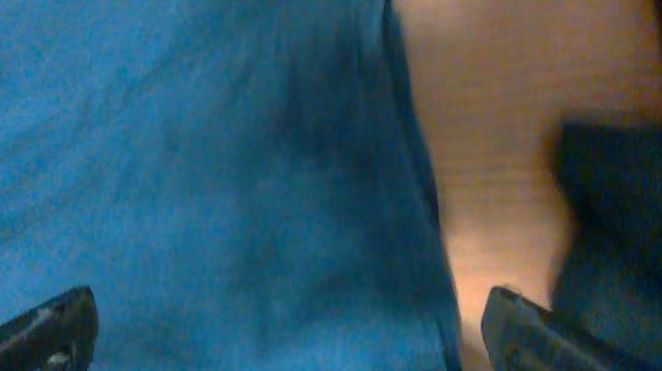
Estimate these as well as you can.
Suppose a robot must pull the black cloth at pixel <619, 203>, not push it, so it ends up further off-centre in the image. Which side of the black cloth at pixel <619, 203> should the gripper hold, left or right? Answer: right
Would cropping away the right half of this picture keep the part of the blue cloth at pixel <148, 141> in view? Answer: yes
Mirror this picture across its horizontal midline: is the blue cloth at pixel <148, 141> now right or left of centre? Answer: left
